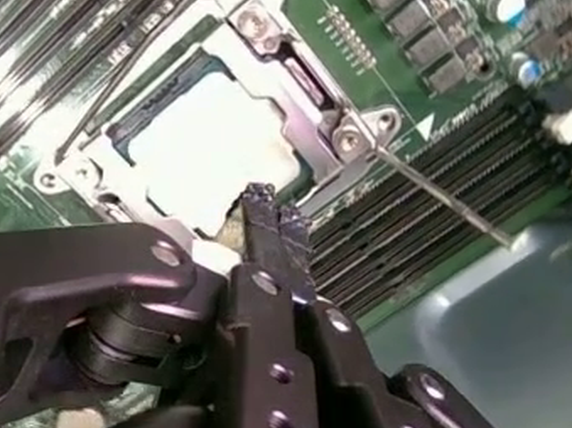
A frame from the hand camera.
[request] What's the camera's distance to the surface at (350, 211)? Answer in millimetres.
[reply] The surface at (350, 211) sits about 228 millimetres away.
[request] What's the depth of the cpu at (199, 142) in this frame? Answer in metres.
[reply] Maybe 0.206 metres.
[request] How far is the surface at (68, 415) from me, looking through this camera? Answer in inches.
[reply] 9.8 inches from the camera.
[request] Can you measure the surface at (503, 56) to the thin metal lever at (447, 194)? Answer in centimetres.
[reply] ~4.5 centimetres
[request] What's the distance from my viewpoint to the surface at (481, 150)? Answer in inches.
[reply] Around 8.8 inches.
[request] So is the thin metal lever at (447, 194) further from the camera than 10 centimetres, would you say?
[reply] yep
